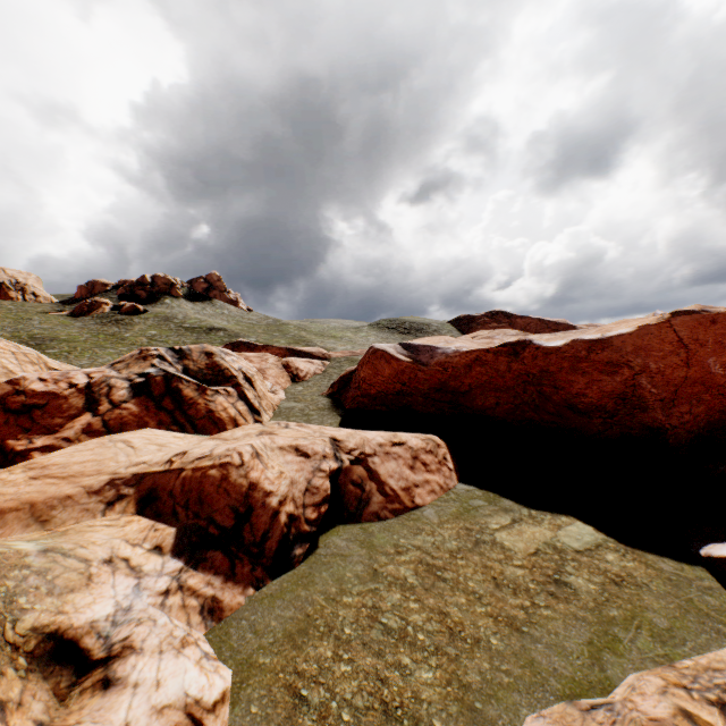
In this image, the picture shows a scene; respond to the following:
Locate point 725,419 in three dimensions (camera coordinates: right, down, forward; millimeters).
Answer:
(22605, 3502, 22641)

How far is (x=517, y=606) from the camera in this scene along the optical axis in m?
11.9

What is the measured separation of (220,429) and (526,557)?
18.1 meters

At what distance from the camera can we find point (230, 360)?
1098 inches

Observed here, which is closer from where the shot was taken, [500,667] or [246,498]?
[500,667]

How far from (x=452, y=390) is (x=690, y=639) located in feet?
58.6

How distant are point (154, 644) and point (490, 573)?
10779 millimetres

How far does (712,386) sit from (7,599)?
3218 centimetres

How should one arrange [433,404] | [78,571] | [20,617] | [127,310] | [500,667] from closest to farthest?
[20,617] → [78,571] → [500,667] → [433,404] → [127,310]

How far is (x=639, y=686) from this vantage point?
7.95m

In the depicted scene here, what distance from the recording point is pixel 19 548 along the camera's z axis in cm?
877

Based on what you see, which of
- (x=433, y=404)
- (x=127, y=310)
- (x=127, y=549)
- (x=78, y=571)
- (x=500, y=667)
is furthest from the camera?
(x=127, y=310)

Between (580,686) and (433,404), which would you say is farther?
(433,404)

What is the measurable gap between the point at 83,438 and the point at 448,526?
18616mm

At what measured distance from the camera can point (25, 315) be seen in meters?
55.0

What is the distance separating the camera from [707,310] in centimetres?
2219

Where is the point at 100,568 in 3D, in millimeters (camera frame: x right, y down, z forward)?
(-7037, 5517, 9727)

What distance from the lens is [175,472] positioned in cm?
1355

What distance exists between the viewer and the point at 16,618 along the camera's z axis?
7562 millimetres

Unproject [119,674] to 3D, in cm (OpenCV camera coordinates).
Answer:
(-541, 693, 808)

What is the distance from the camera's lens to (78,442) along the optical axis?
1842cm

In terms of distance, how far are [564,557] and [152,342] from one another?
52554mm

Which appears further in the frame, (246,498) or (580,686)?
(246,498)
